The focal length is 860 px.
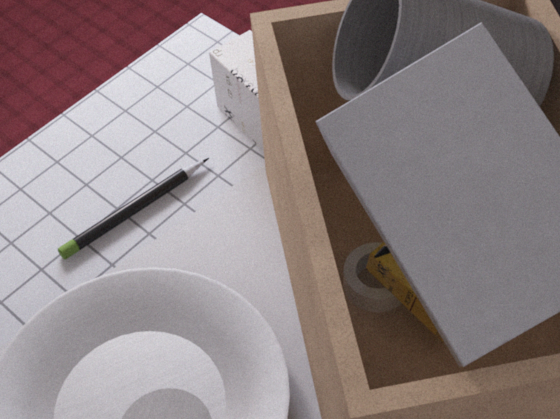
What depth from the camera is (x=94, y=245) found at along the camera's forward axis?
27.03 inches

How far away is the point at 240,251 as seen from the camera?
676 mm

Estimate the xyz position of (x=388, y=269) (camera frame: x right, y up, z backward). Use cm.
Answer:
(7.6, -4.2, -59.9)

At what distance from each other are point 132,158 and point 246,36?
5.60 inches

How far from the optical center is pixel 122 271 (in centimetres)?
64.4

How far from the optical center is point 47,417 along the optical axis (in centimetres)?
59.3

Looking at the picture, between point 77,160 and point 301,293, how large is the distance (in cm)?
27.6

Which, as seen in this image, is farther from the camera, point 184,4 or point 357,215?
point 184,4

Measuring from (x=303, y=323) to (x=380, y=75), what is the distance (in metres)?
0.188

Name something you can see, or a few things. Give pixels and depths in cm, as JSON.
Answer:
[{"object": "pen", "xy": [128, 210], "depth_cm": 69.3}, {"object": "box", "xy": [466, 191], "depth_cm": 42.4}]

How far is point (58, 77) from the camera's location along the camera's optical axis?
75.26 inches

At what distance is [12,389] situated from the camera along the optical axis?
59.5cm

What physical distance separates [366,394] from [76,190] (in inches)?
15.31

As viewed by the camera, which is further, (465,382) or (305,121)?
(305,121)

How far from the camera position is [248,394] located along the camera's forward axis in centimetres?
59.0

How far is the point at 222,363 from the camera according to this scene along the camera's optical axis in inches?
24.03

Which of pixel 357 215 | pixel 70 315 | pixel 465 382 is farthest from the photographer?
pixel 357 215

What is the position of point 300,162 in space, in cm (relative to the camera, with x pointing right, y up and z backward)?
(1.2, 2.7, -50.5)
